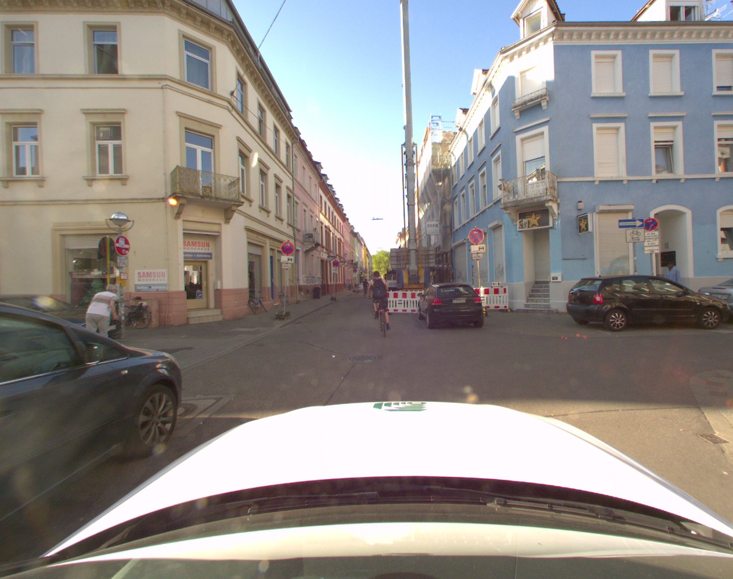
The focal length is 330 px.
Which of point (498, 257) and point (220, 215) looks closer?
point (220, 215)

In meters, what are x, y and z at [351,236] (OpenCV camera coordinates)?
(-2.82, -11.06, 68.48)

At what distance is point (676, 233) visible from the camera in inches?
479

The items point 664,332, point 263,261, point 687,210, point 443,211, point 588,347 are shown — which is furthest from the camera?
point 443,211

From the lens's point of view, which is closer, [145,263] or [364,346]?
[364,346]

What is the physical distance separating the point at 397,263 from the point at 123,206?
15.4 m

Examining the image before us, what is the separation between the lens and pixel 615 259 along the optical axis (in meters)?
11.8

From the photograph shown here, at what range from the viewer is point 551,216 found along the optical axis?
39.6 ft

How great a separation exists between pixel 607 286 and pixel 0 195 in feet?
67.0

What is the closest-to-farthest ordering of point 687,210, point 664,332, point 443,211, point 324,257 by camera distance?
point 664,332 → point 687,210 → point 443,211 → point 324,257

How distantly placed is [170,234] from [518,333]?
12.5 meters

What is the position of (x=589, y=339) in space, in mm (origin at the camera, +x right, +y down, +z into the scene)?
(5050, 1127, 6981)

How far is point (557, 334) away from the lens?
312 inches

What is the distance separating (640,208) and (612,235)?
5.19ft

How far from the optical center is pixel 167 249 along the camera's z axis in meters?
12.7

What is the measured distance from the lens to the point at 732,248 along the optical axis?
12063 mm

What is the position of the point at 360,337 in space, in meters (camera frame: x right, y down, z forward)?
(-0.13, 1.27, 8.96)

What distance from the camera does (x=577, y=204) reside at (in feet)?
38.9

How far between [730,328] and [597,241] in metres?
5.11

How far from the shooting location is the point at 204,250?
1425 cm

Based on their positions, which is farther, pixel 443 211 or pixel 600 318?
pixel 443 211

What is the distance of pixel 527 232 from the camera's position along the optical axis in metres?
13.4

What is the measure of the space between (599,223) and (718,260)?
500 centimetres
